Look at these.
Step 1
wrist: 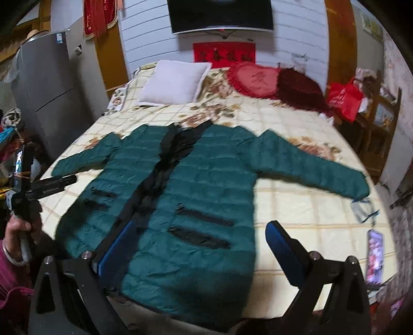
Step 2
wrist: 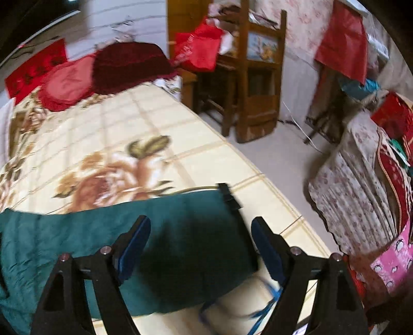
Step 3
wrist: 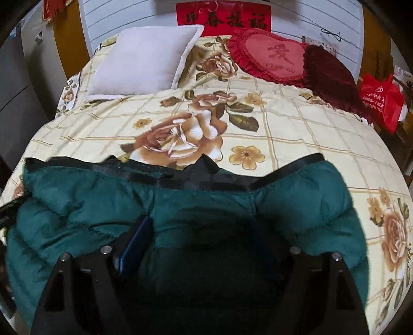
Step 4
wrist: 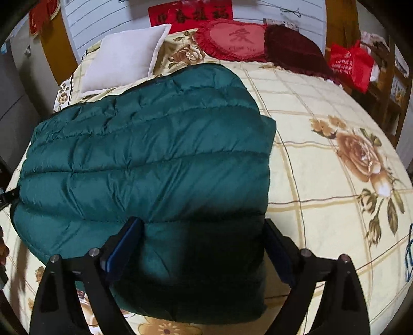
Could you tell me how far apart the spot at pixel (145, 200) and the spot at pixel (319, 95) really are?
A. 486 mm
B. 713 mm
A
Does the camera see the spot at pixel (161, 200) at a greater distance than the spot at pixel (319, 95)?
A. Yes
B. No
B
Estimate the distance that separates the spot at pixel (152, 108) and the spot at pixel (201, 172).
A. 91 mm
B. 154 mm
A
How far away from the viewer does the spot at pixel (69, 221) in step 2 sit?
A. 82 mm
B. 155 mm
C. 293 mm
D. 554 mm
B
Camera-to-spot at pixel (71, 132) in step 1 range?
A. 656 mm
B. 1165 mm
B
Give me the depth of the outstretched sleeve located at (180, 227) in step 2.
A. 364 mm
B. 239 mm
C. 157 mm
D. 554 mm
C
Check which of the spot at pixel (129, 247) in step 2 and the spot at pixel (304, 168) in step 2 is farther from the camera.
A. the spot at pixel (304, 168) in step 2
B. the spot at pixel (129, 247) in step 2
A
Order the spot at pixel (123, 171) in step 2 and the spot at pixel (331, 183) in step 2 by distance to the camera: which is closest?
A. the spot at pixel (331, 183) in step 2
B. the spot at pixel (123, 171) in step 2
B
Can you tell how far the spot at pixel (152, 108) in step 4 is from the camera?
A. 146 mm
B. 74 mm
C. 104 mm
A
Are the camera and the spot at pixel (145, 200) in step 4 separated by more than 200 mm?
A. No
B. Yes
A
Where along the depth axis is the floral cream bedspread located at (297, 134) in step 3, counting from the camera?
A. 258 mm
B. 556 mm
A
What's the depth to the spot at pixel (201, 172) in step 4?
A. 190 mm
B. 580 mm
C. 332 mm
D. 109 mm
D
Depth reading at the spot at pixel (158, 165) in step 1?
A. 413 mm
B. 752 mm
A
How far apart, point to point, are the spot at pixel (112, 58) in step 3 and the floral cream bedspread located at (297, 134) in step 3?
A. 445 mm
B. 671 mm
B
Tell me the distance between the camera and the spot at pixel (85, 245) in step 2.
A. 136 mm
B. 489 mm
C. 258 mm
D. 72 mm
A
